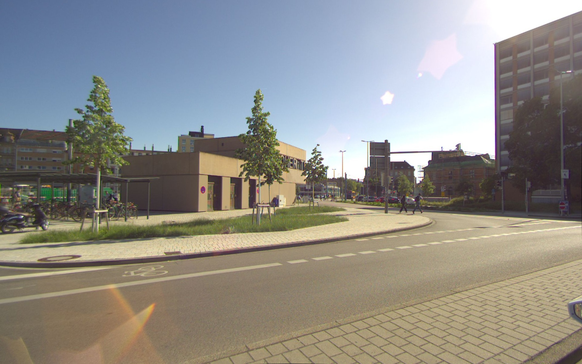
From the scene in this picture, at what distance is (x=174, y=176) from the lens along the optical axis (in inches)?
953

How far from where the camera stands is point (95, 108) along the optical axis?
11.4 m

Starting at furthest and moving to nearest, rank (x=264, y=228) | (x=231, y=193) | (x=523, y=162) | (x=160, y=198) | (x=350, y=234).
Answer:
(x=523, y=162), (x=231, y=193), (x=160, y=198), (x=264, y=228), (x=350, y=234)

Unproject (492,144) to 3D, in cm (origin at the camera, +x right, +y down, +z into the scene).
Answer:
(4935, -950, 7382)

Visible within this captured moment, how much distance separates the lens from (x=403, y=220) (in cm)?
1566

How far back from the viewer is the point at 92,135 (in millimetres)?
10799

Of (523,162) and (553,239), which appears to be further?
(523,162)

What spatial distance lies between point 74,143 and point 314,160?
18.9 meters

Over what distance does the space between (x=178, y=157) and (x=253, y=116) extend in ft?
41.5

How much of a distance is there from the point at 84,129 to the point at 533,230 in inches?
673

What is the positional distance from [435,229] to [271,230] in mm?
6575

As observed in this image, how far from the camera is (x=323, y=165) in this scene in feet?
88.2

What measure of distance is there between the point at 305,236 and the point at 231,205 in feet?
62.4

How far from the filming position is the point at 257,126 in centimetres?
1348

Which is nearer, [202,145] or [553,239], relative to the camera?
[553,239]

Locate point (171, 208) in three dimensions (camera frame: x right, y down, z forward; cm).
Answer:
(-992, 193, 2429)

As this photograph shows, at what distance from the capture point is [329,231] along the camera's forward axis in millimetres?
10927

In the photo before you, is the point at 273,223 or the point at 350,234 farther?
the point at 273,223

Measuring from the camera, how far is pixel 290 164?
39.0 meters

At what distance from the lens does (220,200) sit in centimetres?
2574

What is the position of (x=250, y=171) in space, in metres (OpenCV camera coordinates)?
(-1.91, -0.55, 13.23)

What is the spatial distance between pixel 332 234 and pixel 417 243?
8.76 feet

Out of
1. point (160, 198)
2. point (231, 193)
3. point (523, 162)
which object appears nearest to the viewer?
point (160, 198)
